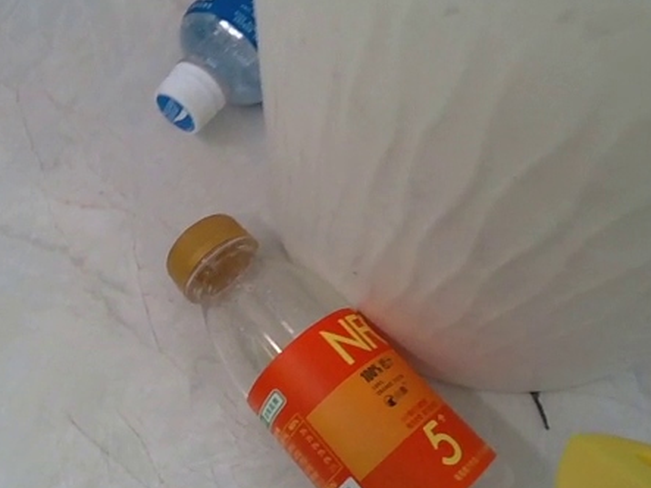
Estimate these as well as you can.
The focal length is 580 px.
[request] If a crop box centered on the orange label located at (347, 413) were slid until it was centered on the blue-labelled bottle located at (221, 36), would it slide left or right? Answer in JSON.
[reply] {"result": "left"}
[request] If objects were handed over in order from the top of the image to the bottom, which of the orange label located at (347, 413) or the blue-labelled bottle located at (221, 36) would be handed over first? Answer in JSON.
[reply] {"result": "the blue-labelled bottle"}
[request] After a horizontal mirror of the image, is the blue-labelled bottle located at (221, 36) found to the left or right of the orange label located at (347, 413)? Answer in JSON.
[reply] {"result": "right"}
